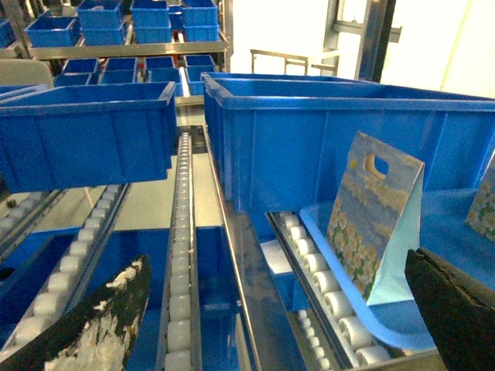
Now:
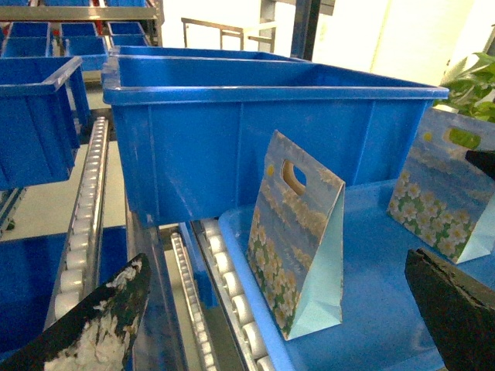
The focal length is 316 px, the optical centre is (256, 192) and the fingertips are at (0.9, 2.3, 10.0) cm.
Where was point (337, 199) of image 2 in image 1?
[417, 178]
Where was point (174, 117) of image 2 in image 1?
[271, 120]
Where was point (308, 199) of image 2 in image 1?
[390, 181]
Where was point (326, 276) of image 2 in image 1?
[403, 248]
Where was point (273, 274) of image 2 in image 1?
[352, 252]
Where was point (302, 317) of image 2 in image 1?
[380, 287]
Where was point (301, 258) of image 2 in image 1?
[382, 231]
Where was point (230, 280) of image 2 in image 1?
[311, 260]
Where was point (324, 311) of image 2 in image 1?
[399, 286]
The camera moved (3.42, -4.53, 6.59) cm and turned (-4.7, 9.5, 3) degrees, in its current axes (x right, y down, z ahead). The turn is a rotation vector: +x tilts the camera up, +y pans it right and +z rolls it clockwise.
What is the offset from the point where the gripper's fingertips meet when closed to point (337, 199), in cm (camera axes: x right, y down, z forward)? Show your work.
In image 1: (417, 178)
Lens distortion: small
With the camera's turn undone = (417, 178) rotated by (4.7, -9.5, -3) degrees = (355, 147)
Disparity in y = 147 - 199 = -52 px
Pixels from centre = 147 - 192 = -45 px
Depth = (focal length * move down - pixels from centre * move ahead) / disparity = (316 * (-4.53) - (-45) * 6.59) / (-52) = (-1431.48 - (-296.55)) / (-52) = -1134.93 / (-52) = 21.8 cm
Right of the camera = (x - centre x) * depth / focal length = (337 - 256) * 21.8 / 316 = 5.6 cm
Down from the camera = (y - centre y) * depth / focal length = (199 - 192) * 21.8 / 316 = 0.5 cm
From the fingertips = (right, down, depth) - fingertips = (5.6, 0.5, 21.8) - (0.9, 2.3, 10.0) = (4.7, -1.8, 11.8) cm
Is that point where the fingertips would close? no
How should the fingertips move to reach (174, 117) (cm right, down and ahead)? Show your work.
In image 1: (271, 120)
Lens distortion: small
With the camera's turn undone = (271, 120) rotated by (4.7, -9.5, -3) degrees = (214, 92)
Disparity in x = 214 - 174 = 40 px
Pixels from centre = 214 - 256 = -42 px
Depth = (focal length * move right - pixels from centre * move ahead) / disparity = (316 * 3.42 - (-42) * 6.59) / 40 = (1080.72 - (-276.78)) / 40 = 1357.5 / 40 = 33.9 cm
Right of the camera: about -8.9 cm
Down from the camera: about -8.2 cm
From the fingertips = (right, down, depth) - fingertips = (-8.9, -8.2, 33.9) - (0.9, 2.3, 10.0) = (-9.8, -10.5, 23.9) cm
Is that point where the fingertips would close? no
